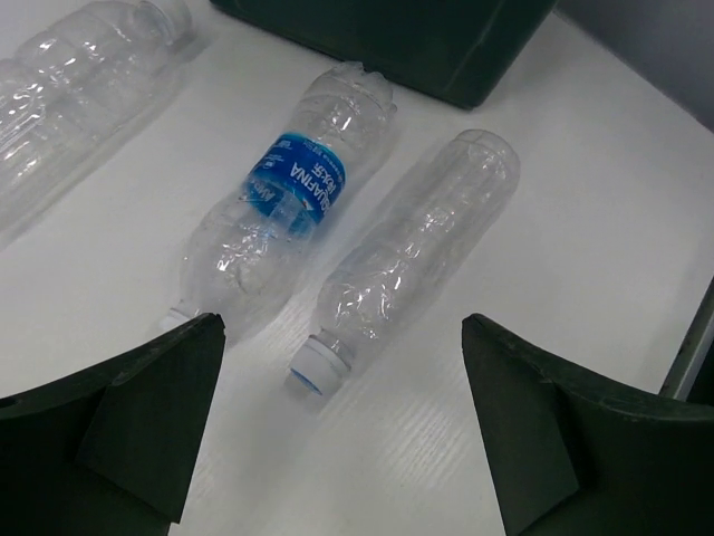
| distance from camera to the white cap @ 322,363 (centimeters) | 25.8 |
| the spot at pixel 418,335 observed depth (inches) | 12.2 |
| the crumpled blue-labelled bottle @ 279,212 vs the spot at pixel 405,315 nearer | crumpled blue-labelled bottle @ 279,212 |
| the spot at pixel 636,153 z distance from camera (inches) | 16.5 |
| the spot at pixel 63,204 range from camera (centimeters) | 29.2 |
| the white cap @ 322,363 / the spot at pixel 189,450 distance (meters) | 0.139 |
